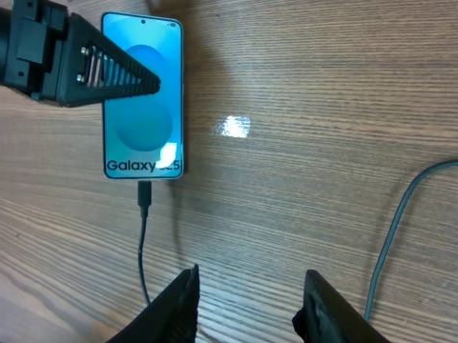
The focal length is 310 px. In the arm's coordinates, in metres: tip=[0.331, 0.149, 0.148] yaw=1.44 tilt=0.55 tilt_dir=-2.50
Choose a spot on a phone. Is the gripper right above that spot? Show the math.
Phone: pixel (142, 118)
Going straight down, the gripper lands at: (333, 207)
Offset right in the image ≈ -0.168 m
Offset up in the image ≈ 0.075 m
Image right, in the arm's axes = (cos(yaw), sin(yaw)) = (cos(1.44), sin(1.44)) = (0.130, 0.991)
Image up, in the arm's axes = (-sin(yaw), cos(yaw)) = (-0.991, 0.130)
Move = offset right × image right + offset up × image up = -0.168 × (0.130, 0.991) + 0.075 × (-0.991, 0.130) = (-0.096, -0.157) m
Target = tip + move = (0.331, 0.149) + (-0.096, -0.157) = (0.235, -0.008) m
Distance to move = √((-0.096)² + (-0.157)²) = 0.184 m
Lined up (within 0.02 m)? 0.184 ≥ 0.02, so no
